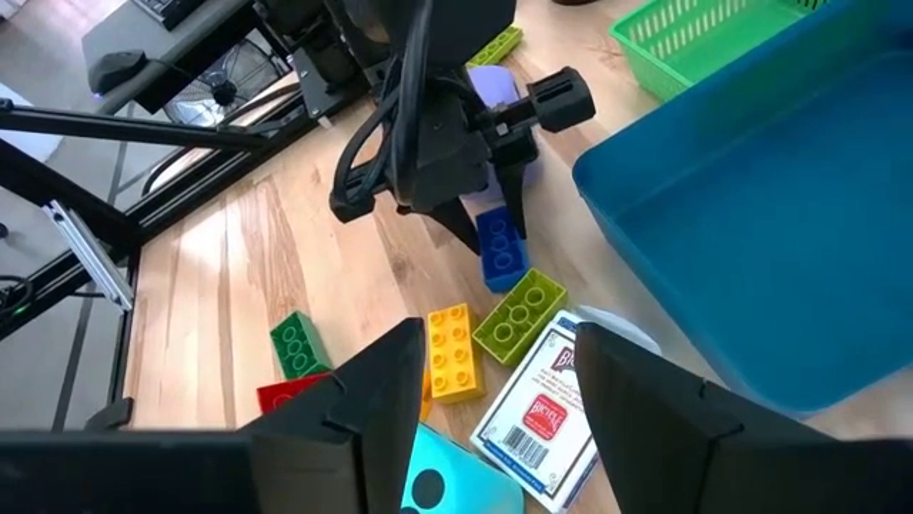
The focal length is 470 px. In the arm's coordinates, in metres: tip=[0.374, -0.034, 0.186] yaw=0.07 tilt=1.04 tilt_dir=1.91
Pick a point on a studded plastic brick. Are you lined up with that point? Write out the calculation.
Studded plastic brick: at (454, 359)
Going straight down, the gripper lands at: (623, 483)
Error right in the picture ≈ -0.092 m
Error up in the picture ≈ 0.080 m
Picture right, in the arm's axes = (cos(yaw), sin(yaw)) = (cos(0.07), sin(0.07)) = (0.998, 0.070)
Picture up, in the arm's axes = (-sin(yaw), cos(yaw)) = (-0.070, 0.998)
Move = error right · picture right + error up · picture up = -0.092 · (0.998, 0.070) + 0.080 · (-0.070, 0.998) = (-0.097, 0.073) m
New position = tip + move = (0.374, -0.034) + (-0.097, 0.073) = (0.277, 0.039) m
Length of the move = √((-0.097)² + 0.073²) = 0.121 m
Lined up (within 0.02 m)? 0.121 ≥ 0.02, so no
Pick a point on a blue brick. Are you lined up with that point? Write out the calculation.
Blue brick: at (505, 261)
Going straight down, the gripper lands at: (623, 483)
Error right in the picture ≈ -0.053 m
Error up in the picture ≈ 0.150 m
Picture right, in the arm's axes = (cos(yaw), sin(yaw)) = (cos(0.07), sin(0.07)) = (0.998, 0.070)
Picture up, in the arm's axes = (-sin(yaw), cos(yaw)) = (-0.070, 0.998)
Move = error right · picture right + error up · picture up = -0.053 · (0.998, 0.070) + 0.150 · (-0.070, 0.998) = (-0.063, 0.146) m
New position = tip + move = (0.374, -0.034) + (-0.063, 0.146) = (0.311, 0.112) m
Length of the move = √((-0.063)² + 0.146²) = 0.159 m
Lined up (within 0.02 m)? 0.159 ≥ 0.02, so no
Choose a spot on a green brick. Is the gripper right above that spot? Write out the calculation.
Green brick: at (505, 334)
Going straight down, the gripper lands at: (623, 483)
Error right in the picture ≈ -0.058 m
Error up in the picture ≈ 0.094 m
Picture right, in the arm's axes = (cos(yaw), sin(yaw)) = (cos(0.07), sin(0.07)) = (0.998, 0.070)
Picture up, in the arm's axes = (-sin(yaw), cos(yaw)) = (-0.070, 0.998)
Move = error right · picture right + error up · picture up = -0.058 · (0.998, 0.070) + 0.094 · (-0.070, 0.998) = (-0.064, 0.090) m
New position = tip + move = (0.374, -0.034) + (-0.064, 0.090) = (0.310, 0.056) m
Length of the move = √((-0.064)² + 0.090²) = 0.110 m
Lined up (within 0.02 m)? 0.110 ≥ 0.02, so no
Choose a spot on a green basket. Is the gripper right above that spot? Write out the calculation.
Green basket: at (682, 37)
Going straight down, the gripper lands at: (623, 483)
Error right in the picture ≈ 0.118 m
Error up in the picture ≈ 0.332 m
Picture right, in the arm's axes = (cos(yaw), sin(yaw)) = (cos(0.07), sin(0.07)) = (0.998, 0.070)
Picture up, in the arm's axes = (-sin(yaw), cos(yaw)) = (-0.070, 0.998)
Move = error right · picture right + error up · picture up = 0.118 · (0.998, 0.070) + 0.332 · (-0.070, 0.998) = (0.095, 0.340) m
New position = tip + move = (0.374, -0.034) + (0.095, 0.340) = (0.469, 0.306) m
Length of the move = √(0.095² + 0.340²) = 0.353 m
Lined up (within 0.02 m)? 0.353 ≥ 0.02, so no
